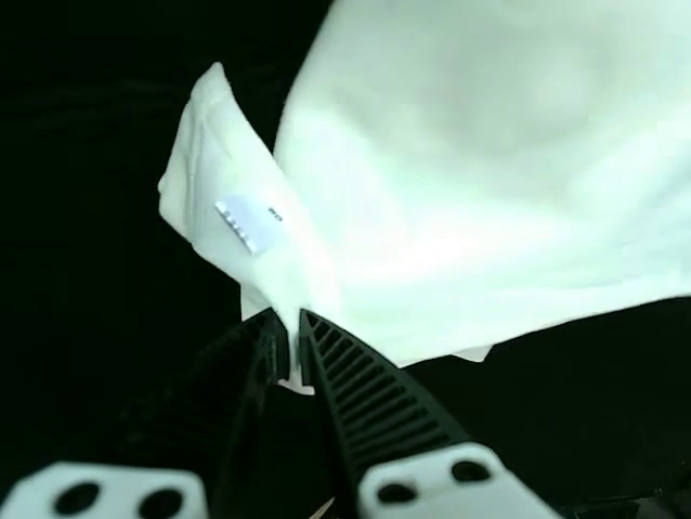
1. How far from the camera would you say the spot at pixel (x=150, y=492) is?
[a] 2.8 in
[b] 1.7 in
[a] 2.8 in
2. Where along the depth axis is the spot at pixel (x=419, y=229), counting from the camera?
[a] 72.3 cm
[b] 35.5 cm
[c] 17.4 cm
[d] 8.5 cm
[c] 17.4 cm
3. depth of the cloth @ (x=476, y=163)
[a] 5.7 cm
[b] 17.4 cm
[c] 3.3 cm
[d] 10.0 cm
[b] 17.4 cm
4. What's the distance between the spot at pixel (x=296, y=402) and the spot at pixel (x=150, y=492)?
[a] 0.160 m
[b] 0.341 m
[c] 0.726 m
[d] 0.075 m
[a] 0.160 m
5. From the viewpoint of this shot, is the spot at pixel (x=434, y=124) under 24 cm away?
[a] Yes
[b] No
[a] Yes
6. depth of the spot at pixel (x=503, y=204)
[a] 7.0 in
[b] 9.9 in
[a] 7.0 in
